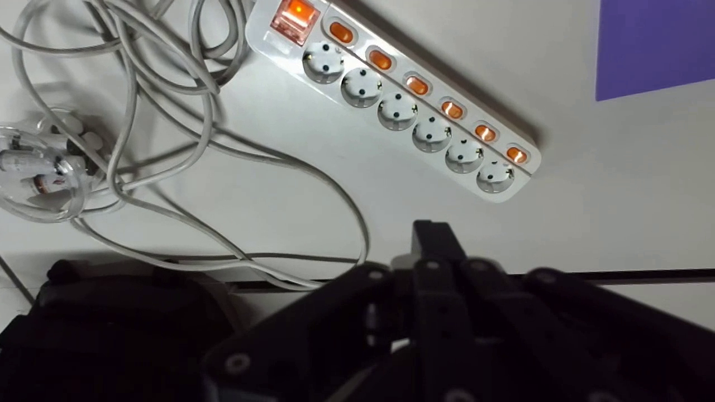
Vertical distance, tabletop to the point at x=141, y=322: 3 in
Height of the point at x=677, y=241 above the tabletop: 0 in
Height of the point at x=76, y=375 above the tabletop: 5 in
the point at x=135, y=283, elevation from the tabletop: 1 in
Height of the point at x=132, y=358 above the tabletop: 5 in
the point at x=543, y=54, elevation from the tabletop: 0 in
